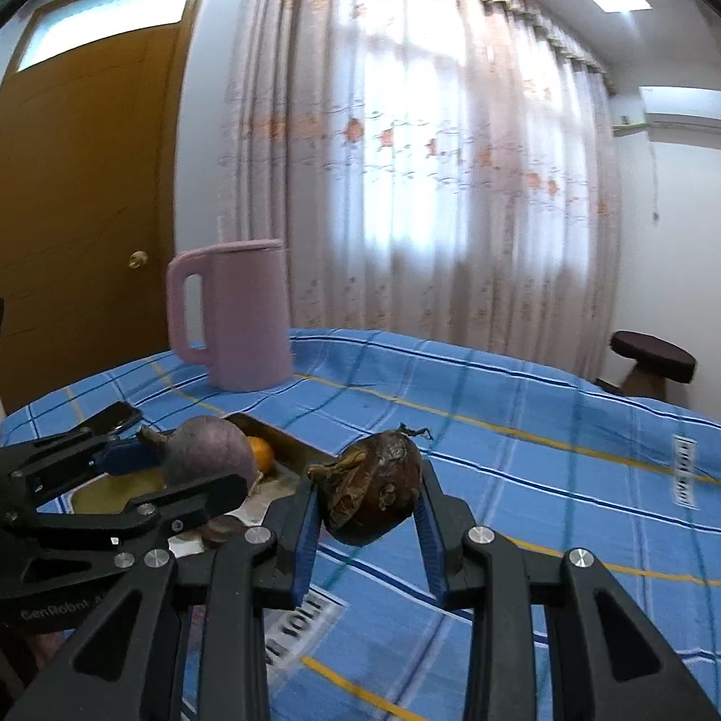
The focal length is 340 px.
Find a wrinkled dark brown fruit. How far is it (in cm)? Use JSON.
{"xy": [371, 486], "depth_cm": 9.2}
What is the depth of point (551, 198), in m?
1.416
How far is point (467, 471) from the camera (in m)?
0.314
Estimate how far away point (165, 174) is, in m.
0.818
